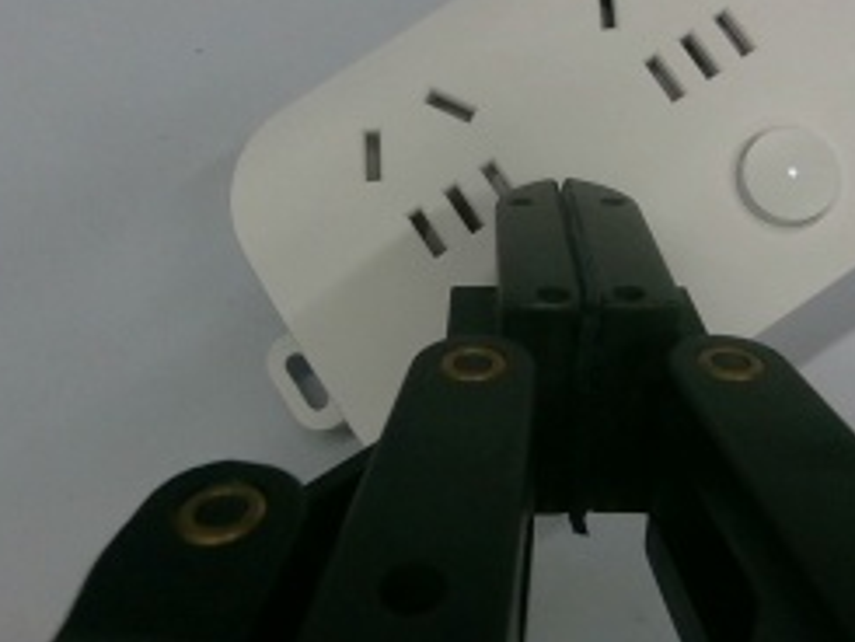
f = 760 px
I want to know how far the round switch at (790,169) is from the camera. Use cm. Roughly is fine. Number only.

11

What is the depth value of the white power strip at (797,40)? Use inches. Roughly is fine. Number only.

4

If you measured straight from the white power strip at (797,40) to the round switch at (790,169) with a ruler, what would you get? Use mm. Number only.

21

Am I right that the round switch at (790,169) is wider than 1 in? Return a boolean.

false

